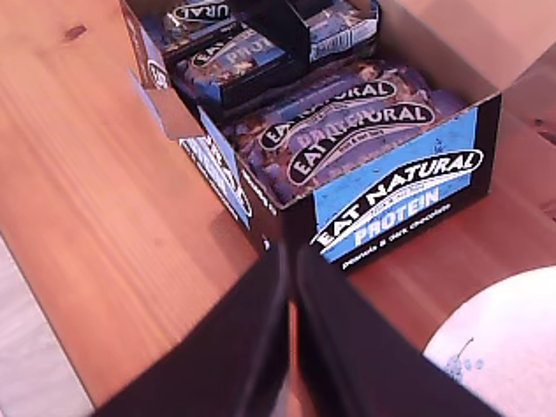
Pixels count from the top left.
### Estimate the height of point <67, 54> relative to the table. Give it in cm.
Approximately 0.0 centimetres

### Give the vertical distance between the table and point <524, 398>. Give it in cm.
Approximately 0.0 centimetres

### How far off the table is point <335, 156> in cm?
Approximately 6.9 centimetres

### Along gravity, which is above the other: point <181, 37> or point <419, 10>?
Point <419, 10>

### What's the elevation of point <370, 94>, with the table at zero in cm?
Approximately 5.9 centimetres

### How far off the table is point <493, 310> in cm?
Approximately 2.6 centimetres

